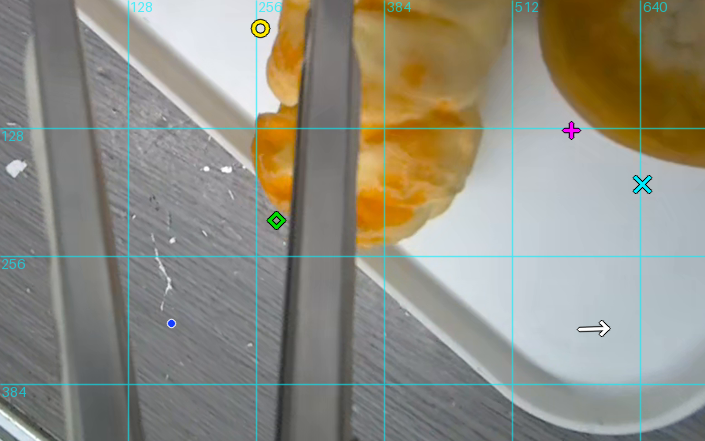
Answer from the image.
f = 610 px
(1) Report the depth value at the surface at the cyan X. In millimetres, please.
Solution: Roughly 200 millimeters from the viewpoint.
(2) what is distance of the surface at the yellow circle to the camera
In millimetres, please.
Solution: 201 millimeters.
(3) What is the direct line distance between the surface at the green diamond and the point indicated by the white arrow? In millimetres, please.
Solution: Estimated: 110 millimeters.
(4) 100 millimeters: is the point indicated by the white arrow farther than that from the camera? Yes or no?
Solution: Yes.
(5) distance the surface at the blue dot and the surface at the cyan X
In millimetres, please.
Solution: About 174 millimeters.
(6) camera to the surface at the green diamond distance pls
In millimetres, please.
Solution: Roughly 228 millimeters from the viewpoint.
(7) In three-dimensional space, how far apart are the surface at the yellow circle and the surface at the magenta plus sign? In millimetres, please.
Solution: It's about 100 millimeters.
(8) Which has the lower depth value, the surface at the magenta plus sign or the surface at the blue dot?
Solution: Pretty sure it's the surface at the magenta plus sign.
